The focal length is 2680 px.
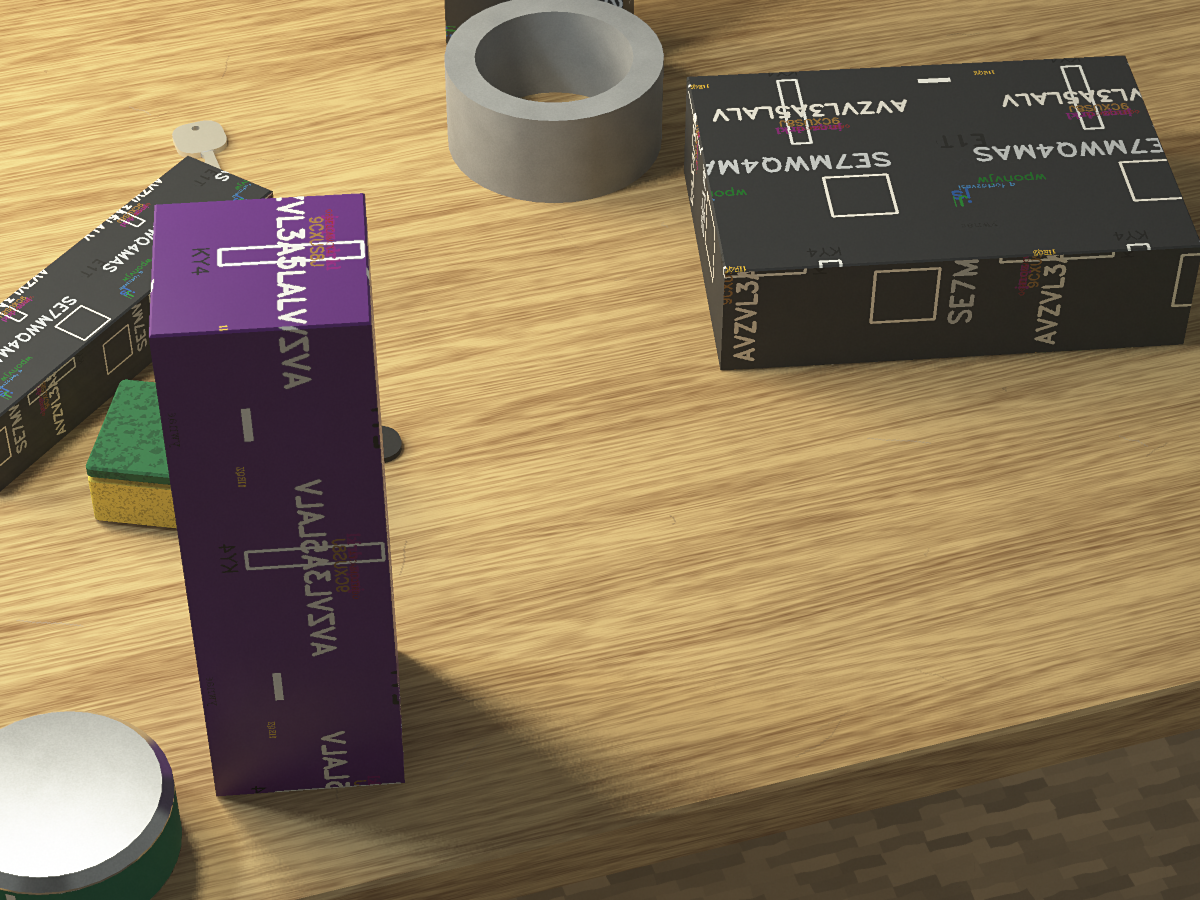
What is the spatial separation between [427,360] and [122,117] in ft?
0.796

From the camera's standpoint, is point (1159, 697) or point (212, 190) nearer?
point (1159, 697)

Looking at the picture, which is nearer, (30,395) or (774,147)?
(30,395)

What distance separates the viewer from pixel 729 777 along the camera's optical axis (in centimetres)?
101.7

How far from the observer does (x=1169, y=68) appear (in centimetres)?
136.0

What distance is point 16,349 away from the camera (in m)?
1.140

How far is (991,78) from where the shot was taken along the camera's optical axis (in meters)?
1.255

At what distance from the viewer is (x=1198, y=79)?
4.440 feet

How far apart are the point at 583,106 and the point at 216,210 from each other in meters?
0.380

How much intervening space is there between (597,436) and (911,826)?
900 mm

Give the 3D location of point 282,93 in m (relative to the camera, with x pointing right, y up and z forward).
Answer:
(-0.159, 0.178, 1.342)

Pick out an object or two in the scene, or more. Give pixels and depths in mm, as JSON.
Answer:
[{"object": "key", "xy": [200, 140], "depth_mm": 1308}]

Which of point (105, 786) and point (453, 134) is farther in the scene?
point (453, 134)

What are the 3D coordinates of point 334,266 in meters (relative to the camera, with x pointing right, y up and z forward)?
(-0.087, 0.060, 0.880)

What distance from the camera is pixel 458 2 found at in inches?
52.70

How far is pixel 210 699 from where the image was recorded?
97.2cm

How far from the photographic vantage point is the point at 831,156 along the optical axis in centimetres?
121.0

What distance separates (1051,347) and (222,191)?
38.1 cm
